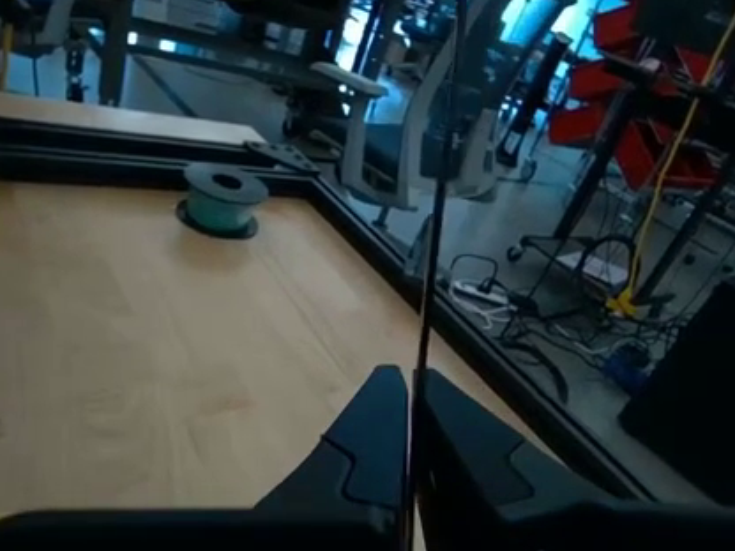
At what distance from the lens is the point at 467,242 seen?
291.3cm

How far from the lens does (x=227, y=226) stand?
44.9cm

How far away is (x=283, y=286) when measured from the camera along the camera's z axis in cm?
42.3

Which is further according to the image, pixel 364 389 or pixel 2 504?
pixel 2 504

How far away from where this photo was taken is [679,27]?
91.03 inches

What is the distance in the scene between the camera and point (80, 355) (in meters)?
0.292

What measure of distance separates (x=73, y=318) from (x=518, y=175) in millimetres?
4340

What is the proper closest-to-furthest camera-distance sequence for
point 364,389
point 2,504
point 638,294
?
point 364,389 → point 2,504 → point 638,294

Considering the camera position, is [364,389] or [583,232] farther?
[583,232]

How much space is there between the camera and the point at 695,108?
7.738 ft

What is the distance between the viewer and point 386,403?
3.41 inches

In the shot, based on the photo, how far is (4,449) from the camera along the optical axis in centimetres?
23.2

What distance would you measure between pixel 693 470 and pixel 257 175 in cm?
174.1

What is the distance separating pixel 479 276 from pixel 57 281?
2.362 m

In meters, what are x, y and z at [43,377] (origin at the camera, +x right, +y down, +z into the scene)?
(-0.157, 0.049, 0.271)

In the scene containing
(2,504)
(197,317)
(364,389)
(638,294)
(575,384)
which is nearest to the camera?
(364,389)

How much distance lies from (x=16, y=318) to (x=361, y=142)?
1.571m

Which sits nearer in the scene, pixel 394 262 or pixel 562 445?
pixel 562 445

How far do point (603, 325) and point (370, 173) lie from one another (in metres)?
1.316

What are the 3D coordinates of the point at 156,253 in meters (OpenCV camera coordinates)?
(-0.148, -0.015, 0.399)

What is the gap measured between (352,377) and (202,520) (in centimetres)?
32.8

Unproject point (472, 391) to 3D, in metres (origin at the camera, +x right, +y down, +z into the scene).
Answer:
(0.070, 0.078, 0.388)

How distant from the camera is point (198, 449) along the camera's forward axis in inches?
10.58
